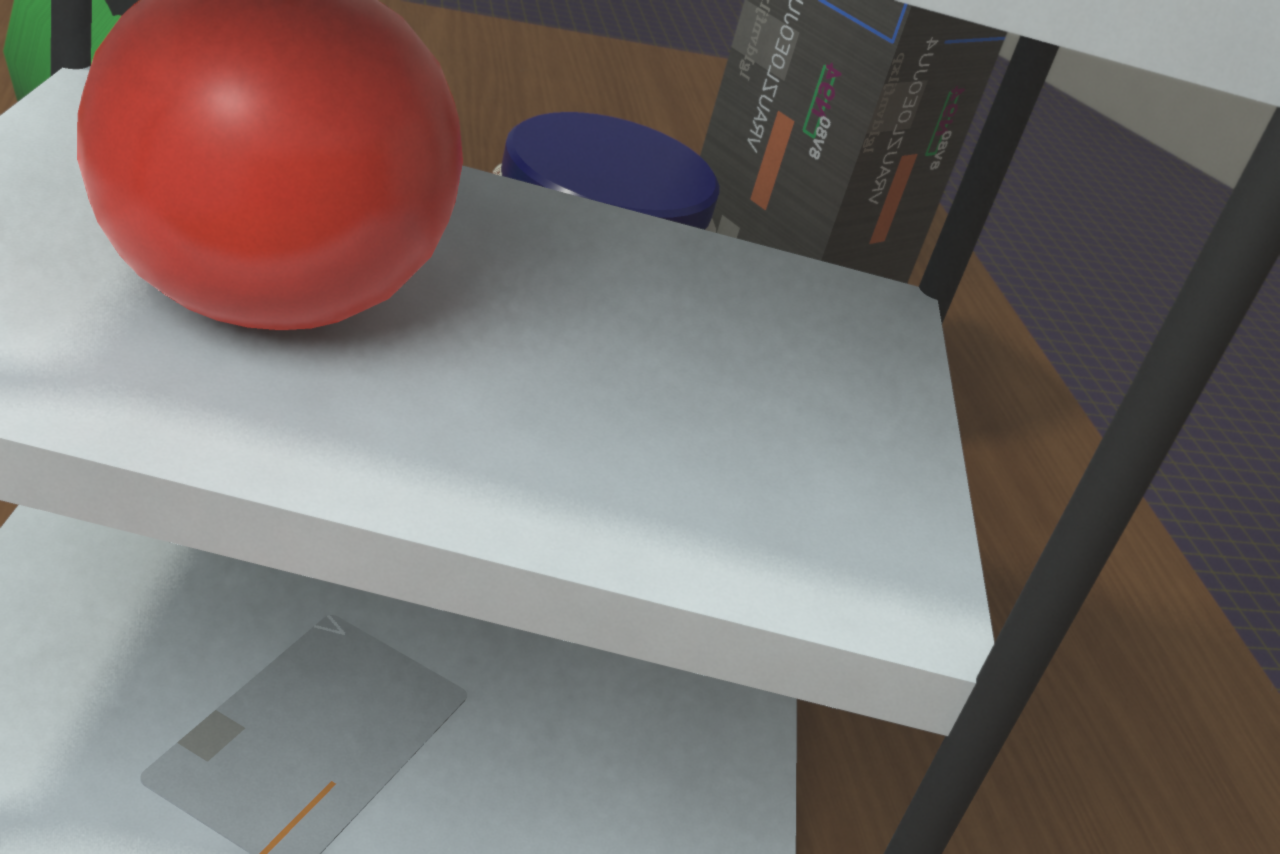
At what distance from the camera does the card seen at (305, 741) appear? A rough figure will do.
407 millimetres
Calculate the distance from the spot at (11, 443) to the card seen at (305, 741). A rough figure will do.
163 millimetres
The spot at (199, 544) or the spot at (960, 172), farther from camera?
the spot at (960, 172)
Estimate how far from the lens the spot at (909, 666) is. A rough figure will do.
281 millimetres
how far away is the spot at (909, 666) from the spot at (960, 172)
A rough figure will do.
2709 millimetres
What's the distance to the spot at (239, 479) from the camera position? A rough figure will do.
278 millimetres
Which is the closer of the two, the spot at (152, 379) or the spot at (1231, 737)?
the spot at (152, 379)
